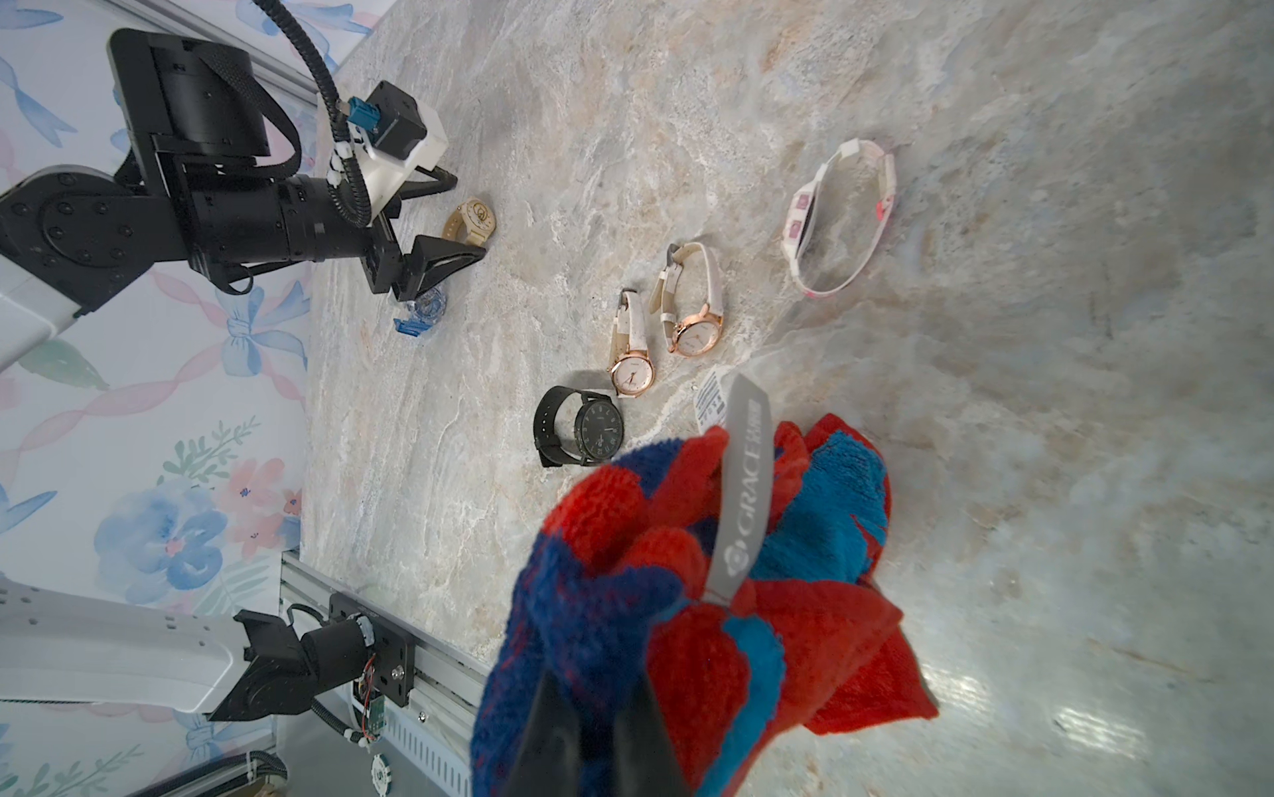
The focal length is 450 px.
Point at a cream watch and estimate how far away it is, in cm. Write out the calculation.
Location: (692, 336)
Edges: (686, 244), (686, 356)
Size in the image = 356 - 244 = 112 px
Actual size ≈ 7.0 cm
Depth = focal length * actual size / size in the image = 450 * 7.0 / 112 = 28.1 cm
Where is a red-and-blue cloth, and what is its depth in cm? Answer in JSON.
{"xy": [599, 621], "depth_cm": 7.4}
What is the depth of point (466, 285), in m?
0.45
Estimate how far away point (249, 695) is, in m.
0.41
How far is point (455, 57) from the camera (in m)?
0.48
